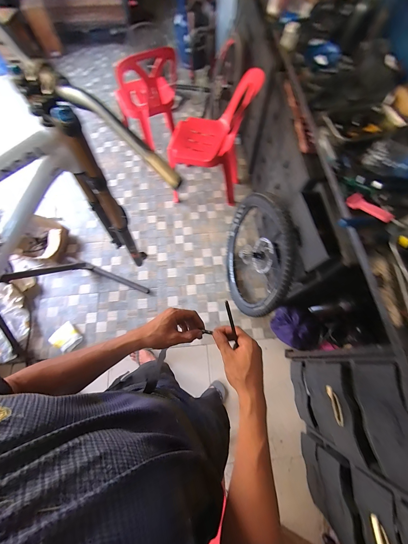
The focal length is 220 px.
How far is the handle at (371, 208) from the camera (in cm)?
66.1
